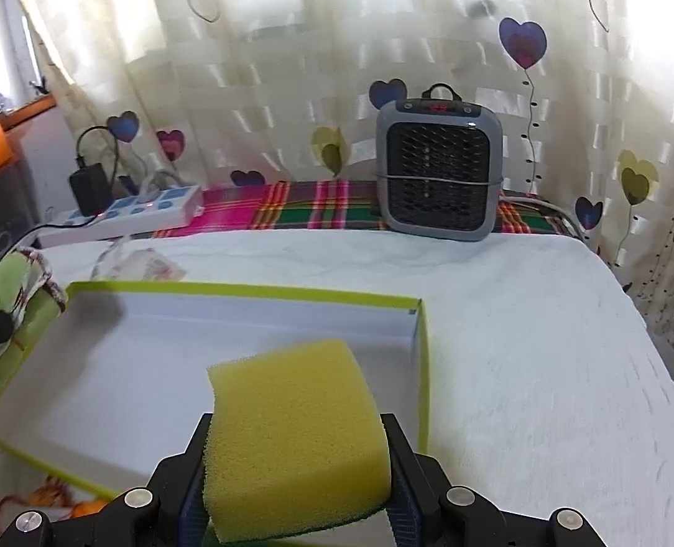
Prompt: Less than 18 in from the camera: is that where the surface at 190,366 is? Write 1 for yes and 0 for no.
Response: 1

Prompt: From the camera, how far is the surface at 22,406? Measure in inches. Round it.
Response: 8 in

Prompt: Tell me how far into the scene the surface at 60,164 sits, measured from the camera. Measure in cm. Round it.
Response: 50 cm

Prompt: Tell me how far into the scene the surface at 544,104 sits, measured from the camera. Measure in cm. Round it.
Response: 40 cm

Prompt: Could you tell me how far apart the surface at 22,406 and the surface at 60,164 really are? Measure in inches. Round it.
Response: 19 in

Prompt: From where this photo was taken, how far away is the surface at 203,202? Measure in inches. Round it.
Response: 19 in

